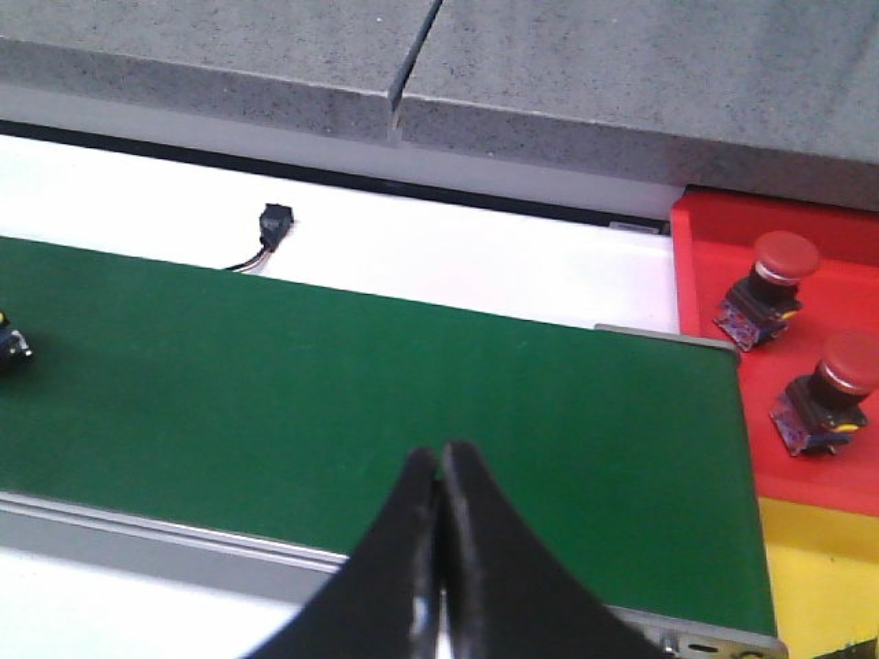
[request] The red button at (786, 253) within 24 cm of the fingers' ends?
[reply] No.
[request] how much further does the gripper need to advance to be level with the green conveyor belt at (199, 397)
[reply] 19.7 cm.
[request] L/R offset to the green conveyor belt at (199, 397) from the tips?
[reply] Left 11.9 cm.
